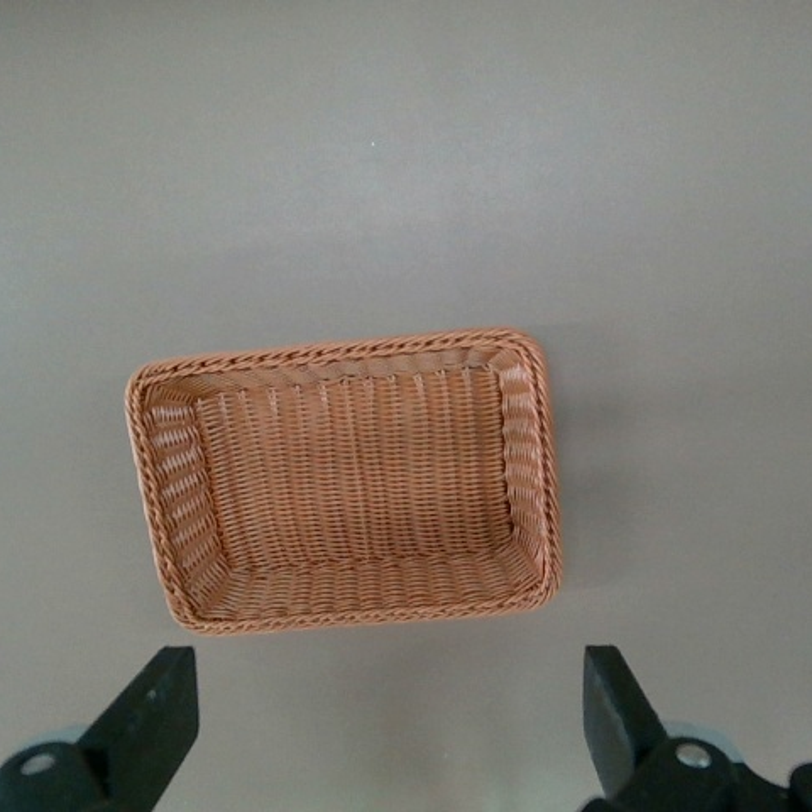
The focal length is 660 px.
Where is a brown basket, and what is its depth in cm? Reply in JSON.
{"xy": [521, 444], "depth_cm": 56.3}
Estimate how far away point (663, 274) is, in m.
0.55
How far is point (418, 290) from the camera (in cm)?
56.1
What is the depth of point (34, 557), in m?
0.61
